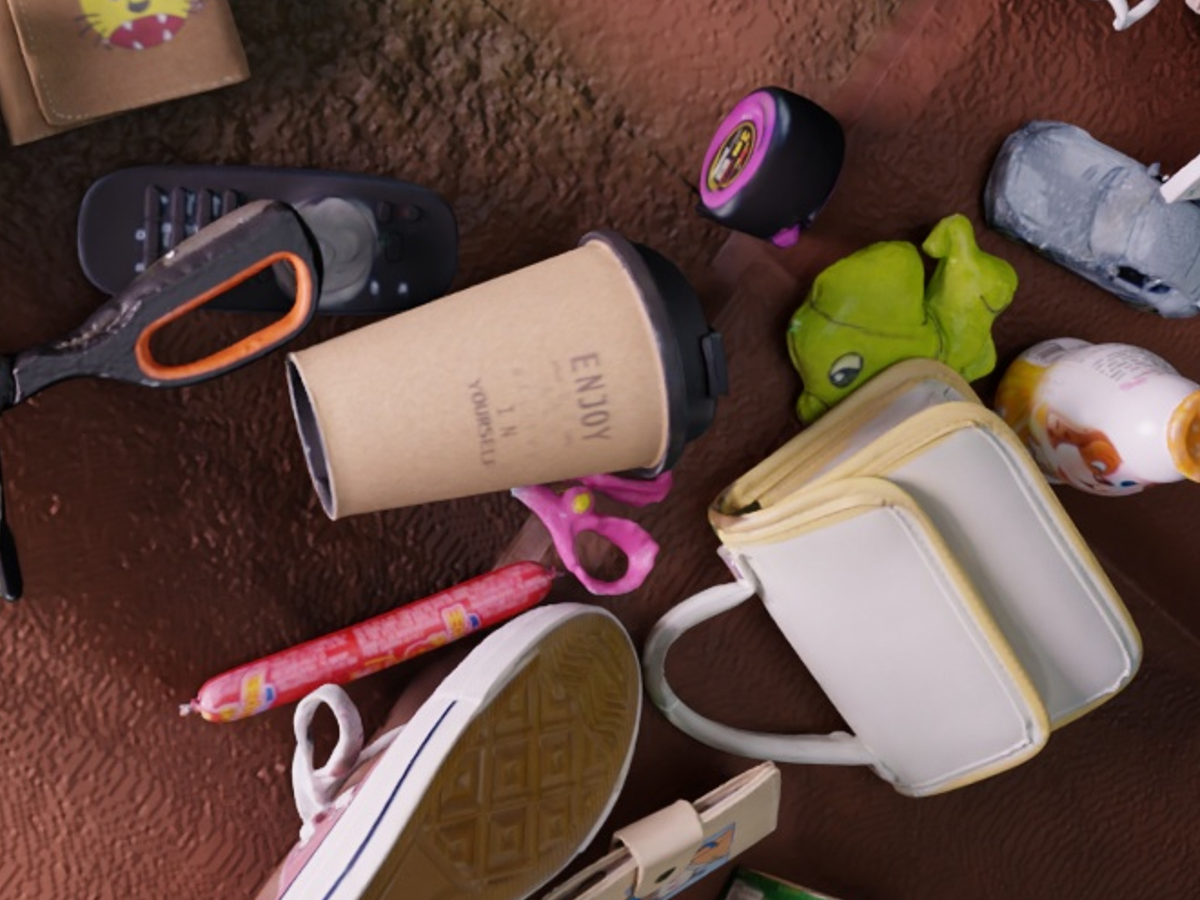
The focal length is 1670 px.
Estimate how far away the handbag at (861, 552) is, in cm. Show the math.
Edge pixels: (665, 719), (1028, 451)
Actual size across the line of sight: about 18.2 cm
Apparent size = sqrt((1028 - 665)^2 + (719 - 451)^2) = 451 px
Depth = focal length * actual size / apparent size = 1670 * 18.2 / 451 = 67.4 cm
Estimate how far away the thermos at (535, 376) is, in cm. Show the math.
Edge pixels: (312, 481), (708, 322)
Actual size across the line of sight: about 15.3 cm
Apparent size = sqrt((708 - 312)^2 + (481 - 322)^2) = 427 px
Depth = focal length * actual size / apparent size = 1670 * 15.3 / 427 = 59.8 cm
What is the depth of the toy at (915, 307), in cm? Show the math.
Edge pixels: (785, 342), (1017, 282)
Actual size across the line of sight: about 9.8 cm
Apparent size = sqrt((1017 - 785)^2 + (342 - 282)^2) = 240 px
Depth = focal length * actual size / apparent size = 1670 * 9.8 / 240 = 68.2 cm
